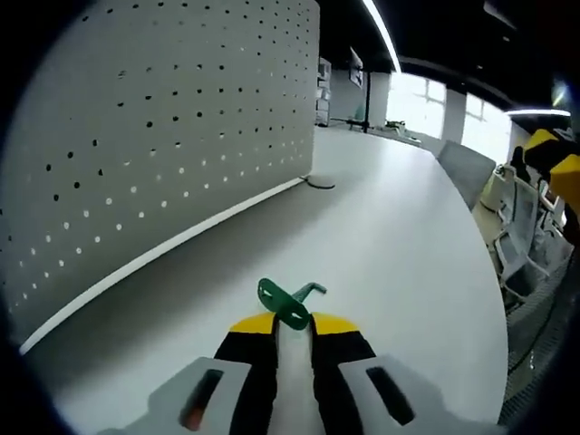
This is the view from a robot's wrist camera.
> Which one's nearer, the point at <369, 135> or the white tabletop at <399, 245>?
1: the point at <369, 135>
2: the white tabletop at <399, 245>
2
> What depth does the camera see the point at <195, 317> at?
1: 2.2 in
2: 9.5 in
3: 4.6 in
3
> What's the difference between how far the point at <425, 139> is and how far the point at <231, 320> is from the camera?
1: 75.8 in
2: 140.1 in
2
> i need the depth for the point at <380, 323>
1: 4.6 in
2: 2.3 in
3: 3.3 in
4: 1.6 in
1
